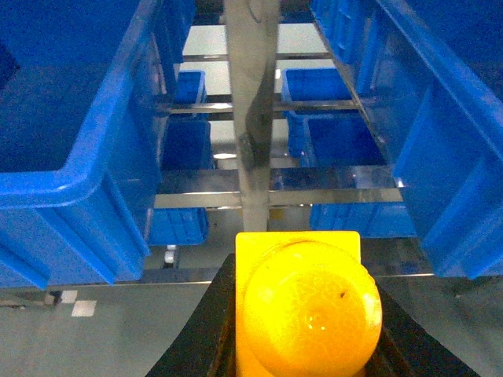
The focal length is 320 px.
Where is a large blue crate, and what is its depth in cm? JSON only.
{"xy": [380, 219], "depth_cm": 74.6}
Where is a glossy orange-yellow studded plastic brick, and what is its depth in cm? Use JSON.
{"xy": [310, 312], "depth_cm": 6.5}
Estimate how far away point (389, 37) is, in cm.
38.3
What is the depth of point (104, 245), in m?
0.25
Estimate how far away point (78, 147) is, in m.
0.20
